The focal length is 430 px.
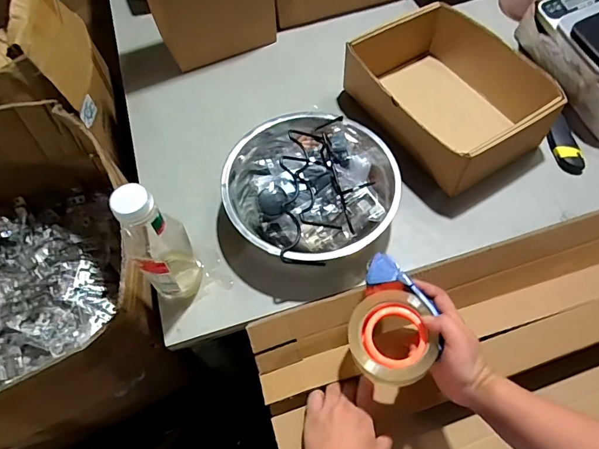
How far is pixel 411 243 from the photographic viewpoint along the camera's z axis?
64.3cm

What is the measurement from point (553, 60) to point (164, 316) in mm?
771

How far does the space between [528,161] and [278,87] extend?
1.515 feet

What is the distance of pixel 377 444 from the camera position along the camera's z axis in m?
0.504

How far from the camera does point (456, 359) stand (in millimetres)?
456

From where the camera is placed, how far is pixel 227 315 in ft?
1.935

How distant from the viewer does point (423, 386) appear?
1.929ft

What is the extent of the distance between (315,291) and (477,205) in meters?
0.297

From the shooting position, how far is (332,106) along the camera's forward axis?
789mm

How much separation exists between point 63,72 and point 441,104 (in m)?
0.691

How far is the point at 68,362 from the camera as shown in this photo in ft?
1.763

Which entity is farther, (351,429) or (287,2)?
(287,2)

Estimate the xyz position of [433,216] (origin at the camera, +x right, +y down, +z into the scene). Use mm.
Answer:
(206, -12, 660)

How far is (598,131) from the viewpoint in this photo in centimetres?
72.5

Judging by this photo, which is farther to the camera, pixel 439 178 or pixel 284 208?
pixel 439 178

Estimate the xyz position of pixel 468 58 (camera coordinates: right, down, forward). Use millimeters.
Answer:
(310, -303, 783)

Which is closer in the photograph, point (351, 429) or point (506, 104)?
point (351, 429)

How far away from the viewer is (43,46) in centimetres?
75.6

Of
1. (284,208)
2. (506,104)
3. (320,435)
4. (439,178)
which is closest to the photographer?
(320,435)

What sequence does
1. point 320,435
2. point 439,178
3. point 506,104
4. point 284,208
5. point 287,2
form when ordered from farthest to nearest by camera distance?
point 287,2 > point 506,104 > point 439,178 > point 284,208 > point 320,435

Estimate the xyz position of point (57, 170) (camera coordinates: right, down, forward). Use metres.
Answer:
(-0.483, -0.109, 0.886)

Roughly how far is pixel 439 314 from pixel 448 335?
0.080ft

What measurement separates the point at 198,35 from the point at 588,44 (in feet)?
2.216
